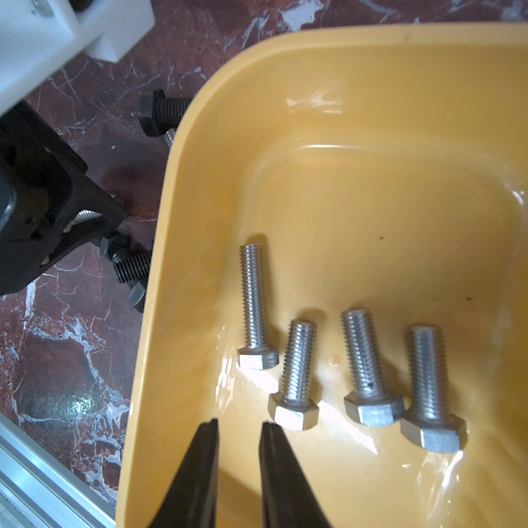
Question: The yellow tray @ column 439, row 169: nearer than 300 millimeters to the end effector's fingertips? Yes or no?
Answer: yes

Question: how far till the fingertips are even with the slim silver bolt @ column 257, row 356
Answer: 5.8 centimeters

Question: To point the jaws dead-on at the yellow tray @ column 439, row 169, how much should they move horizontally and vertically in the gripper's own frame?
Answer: right: 9.6 centimeters / up: 6.3 centimeters

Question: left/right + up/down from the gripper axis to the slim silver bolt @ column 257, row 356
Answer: right: 1.0 centimeters / down: 2.3 centimeters

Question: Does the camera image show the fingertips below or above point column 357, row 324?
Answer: below

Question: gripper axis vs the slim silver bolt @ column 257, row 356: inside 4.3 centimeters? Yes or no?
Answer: yes

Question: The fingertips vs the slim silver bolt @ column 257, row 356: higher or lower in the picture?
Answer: lower

